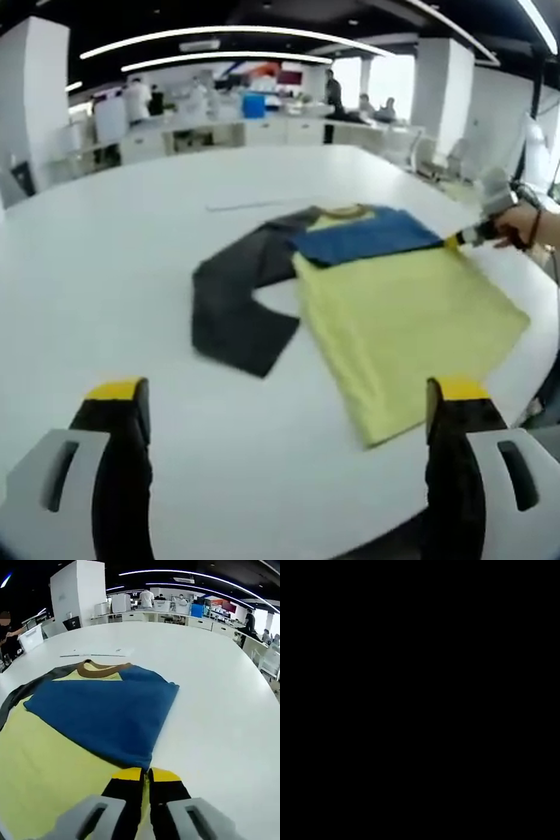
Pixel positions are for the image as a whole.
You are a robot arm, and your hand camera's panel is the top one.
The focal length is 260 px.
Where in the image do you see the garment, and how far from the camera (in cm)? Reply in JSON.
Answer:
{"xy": [408, 314], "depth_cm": 30.0}

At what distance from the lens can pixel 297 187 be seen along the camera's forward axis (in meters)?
0.615

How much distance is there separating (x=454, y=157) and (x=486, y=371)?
11.686 feet

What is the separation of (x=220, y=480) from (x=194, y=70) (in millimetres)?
6887

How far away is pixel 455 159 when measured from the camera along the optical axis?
252.8cm

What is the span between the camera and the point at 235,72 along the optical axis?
179.81 inches

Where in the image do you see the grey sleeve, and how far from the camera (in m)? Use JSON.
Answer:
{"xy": [241, 303], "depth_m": 0.309}

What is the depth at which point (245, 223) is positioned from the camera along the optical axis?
1.518 feet

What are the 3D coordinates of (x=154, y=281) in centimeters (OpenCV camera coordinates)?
(-18.0, 0.3, 33.5)

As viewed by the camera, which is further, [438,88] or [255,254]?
[438,88]

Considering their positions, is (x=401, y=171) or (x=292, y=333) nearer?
(x=292, y=333)

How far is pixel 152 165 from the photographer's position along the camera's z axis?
2.635ft

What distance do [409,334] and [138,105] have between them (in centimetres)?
441.9

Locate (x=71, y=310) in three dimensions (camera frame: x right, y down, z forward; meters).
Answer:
(-0.305, 0.047, 0.279)

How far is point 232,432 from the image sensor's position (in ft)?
0.632

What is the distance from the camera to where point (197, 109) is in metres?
1.788

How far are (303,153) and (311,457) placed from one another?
0.979 m

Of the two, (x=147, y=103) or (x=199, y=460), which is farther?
(x=147, y=103)

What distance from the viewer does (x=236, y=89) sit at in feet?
14.871
